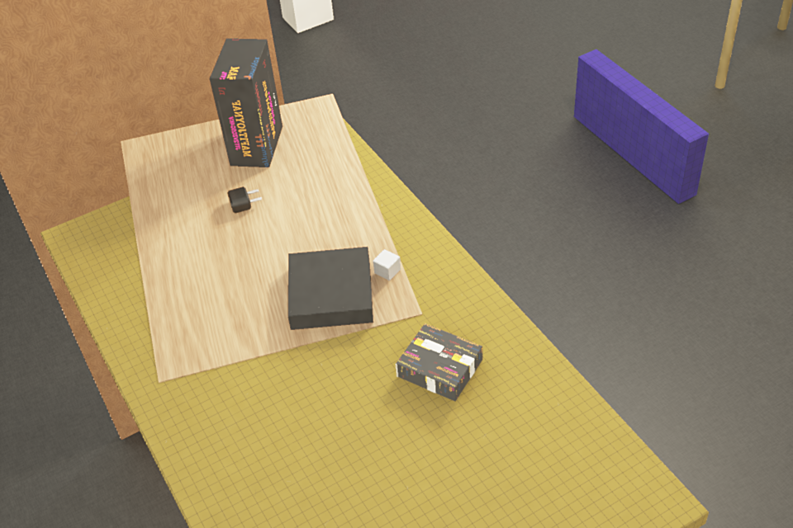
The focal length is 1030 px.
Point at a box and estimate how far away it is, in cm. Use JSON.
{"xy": [439, 361], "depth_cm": 128.0}
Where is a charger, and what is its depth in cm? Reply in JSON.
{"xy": [241, 199], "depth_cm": 151.5}
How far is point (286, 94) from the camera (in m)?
3.17
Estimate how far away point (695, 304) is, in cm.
248.7
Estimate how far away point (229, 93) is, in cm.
149.9
